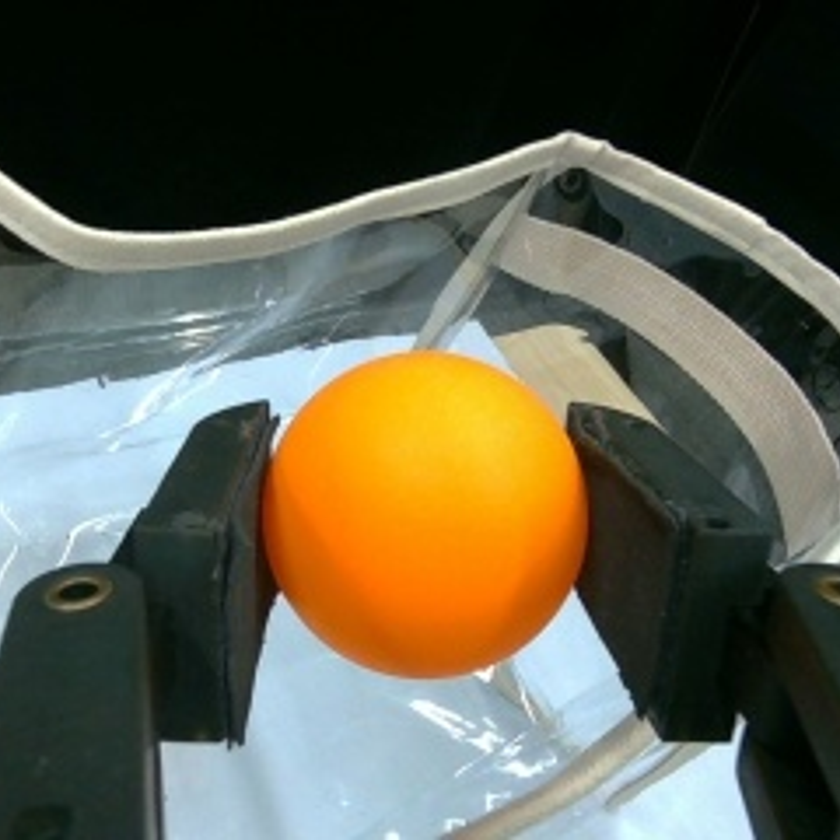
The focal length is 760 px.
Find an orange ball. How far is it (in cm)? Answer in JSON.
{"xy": [425, 505], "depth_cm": 8.2}
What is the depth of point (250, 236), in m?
0.180
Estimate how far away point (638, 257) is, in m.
0.274
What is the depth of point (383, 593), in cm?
8.2
